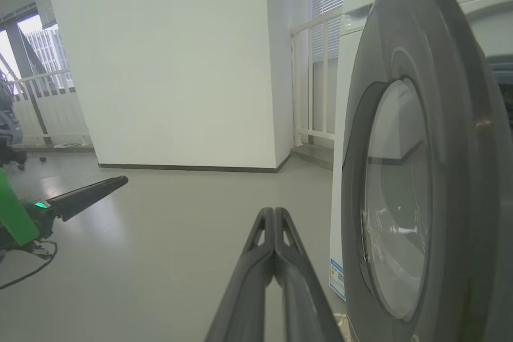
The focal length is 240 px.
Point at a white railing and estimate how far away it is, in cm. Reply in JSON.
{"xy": [302, 30], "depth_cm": 180.4}
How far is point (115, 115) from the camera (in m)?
2.028
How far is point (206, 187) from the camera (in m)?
1.648
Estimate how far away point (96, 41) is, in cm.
180.1
